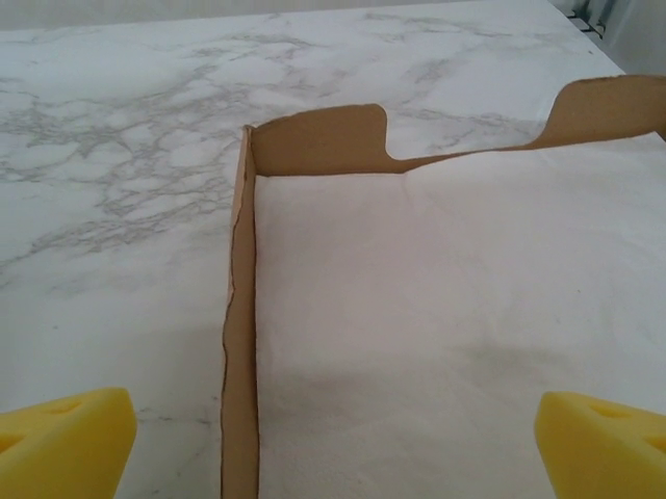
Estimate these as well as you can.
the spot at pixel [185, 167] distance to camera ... 23.9 cm.
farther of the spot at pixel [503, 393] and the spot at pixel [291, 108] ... The spot at pixel [291, 108].
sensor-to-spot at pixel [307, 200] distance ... 18.3 cm.
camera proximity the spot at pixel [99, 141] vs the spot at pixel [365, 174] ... The spot at pixel [365, 174].
